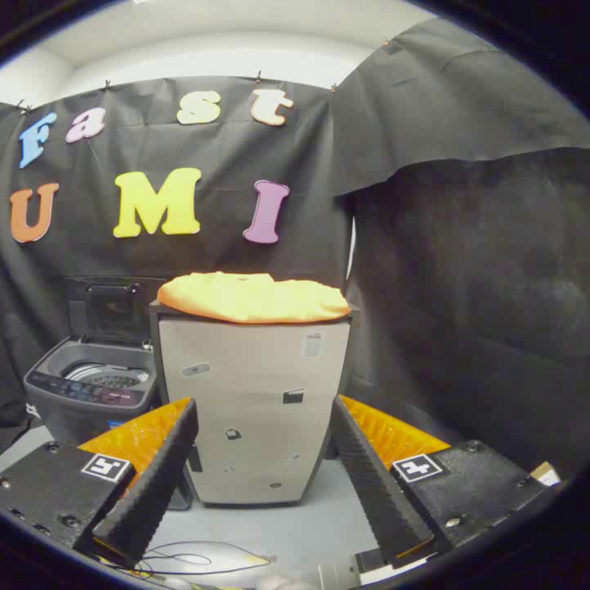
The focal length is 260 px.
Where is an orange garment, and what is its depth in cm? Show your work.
Position in the image: (233, 297)
Edge pixels: (158, 295), (346, 302)
Apparent size = √((346 - 158)² + (302 - 295)²) = 188 px
Actual size ≈ 33.1 cm
Depth = focal length × actual size / apparent size = 260 × 33.1 / 188 = 45.8 cm
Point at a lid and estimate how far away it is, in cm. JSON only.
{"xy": [110, 300], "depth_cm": 67.8}
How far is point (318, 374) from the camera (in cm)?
46.1
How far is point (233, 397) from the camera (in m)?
0.45
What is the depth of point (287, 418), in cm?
47.4
